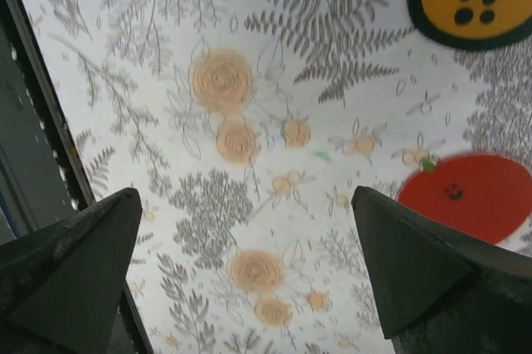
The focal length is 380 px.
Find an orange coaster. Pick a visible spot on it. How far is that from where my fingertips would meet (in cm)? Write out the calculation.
Where the fingertips would meet: pixel (246, 194), depth ≈ 14.9 cm
Orange coaster: pixel (472, 191), depth ≈ 24.4 cm
Forward = object depth − fingertip depth = 24.4 − 14.9 = 9.5 cm
Right of the fingertips ≈ 14.6 cm
Down from the fingertips ≈ 1.0 cm
Distance = √(forward² + right² + down²) = √(9.5² + 14.6² + 1.0²) = 17.4 cm
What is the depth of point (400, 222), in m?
0.103
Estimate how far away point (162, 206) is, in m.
0.278
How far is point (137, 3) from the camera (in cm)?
22.6
